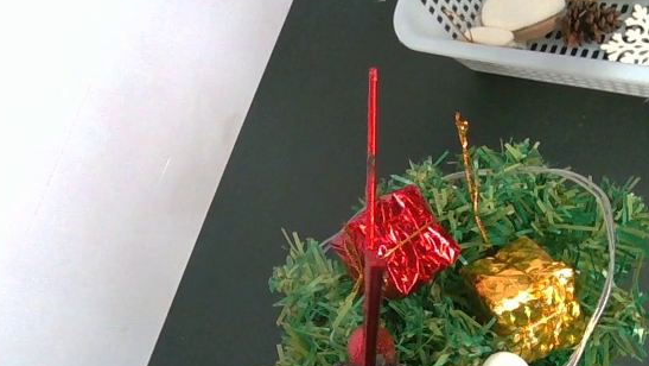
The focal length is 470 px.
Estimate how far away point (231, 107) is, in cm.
59.8
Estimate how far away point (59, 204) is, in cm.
46.1
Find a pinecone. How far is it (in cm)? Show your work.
Pixel: (589, 21)
Edges: (562, 25), (619, 16)
Size in the image = √((619 - 562)² + (25 - 16)²) = 58 px
True size ≈ 4.8 cm
Depth = focal length × true size / size in the image = 470 × 4.8 / 58 = 38.9 cm
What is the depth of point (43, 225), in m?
0.453
